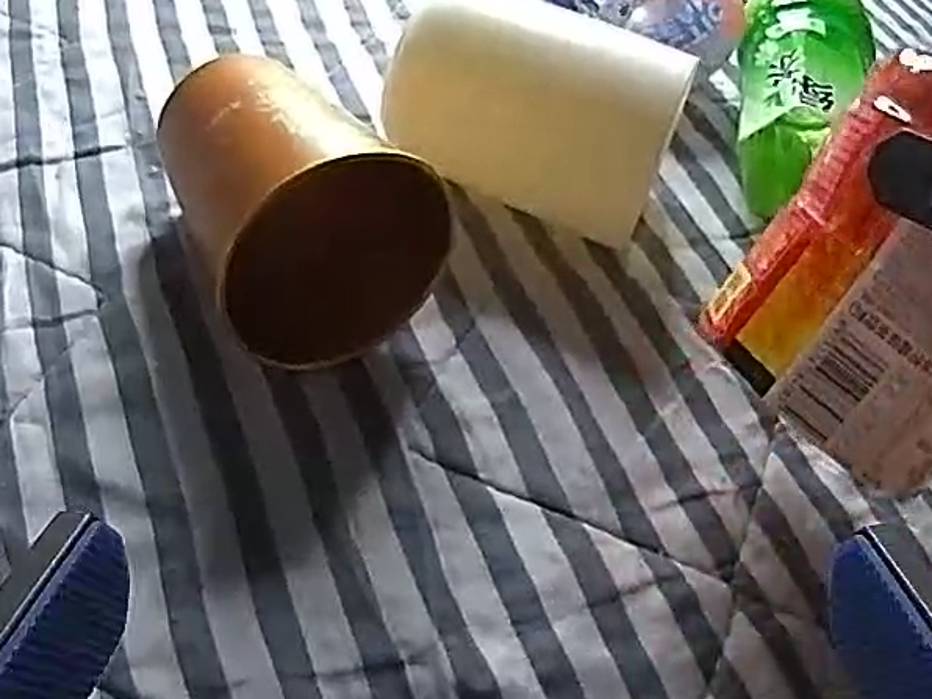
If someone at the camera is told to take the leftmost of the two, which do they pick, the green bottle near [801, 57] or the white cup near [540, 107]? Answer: the white cup
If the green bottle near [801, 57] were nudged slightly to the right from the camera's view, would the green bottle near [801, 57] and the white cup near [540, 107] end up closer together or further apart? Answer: further apart
